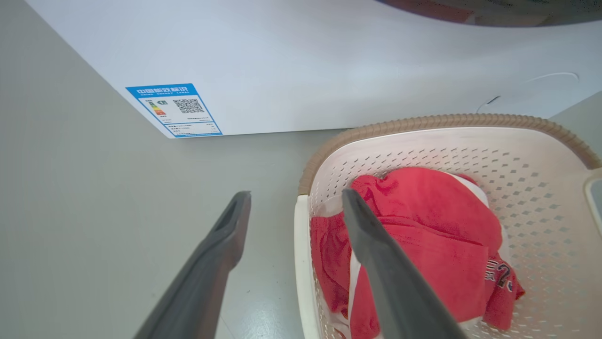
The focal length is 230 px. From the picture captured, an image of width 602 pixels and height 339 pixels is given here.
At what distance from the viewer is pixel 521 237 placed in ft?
0.990

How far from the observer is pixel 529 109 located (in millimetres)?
355

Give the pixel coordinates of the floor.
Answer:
[117,212]

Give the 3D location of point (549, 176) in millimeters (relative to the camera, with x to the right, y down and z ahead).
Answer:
(301, -2, 262)

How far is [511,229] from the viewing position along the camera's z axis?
1.027 feet

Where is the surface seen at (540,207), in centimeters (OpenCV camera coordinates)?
(30.6, 3.9, 27.9)

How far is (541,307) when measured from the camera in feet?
0.843

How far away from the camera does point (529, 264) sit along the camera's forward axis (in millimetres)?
287

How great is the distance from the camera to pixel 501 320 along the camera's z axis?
0.861 feet

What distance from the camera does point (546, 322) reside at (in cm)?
24.4

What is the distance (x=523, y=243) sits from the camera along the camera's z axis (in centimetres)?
29.8

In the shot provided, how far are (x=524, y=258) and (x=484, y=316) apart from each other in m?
0.103

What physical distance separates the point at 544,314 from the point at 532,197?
0.141 metres
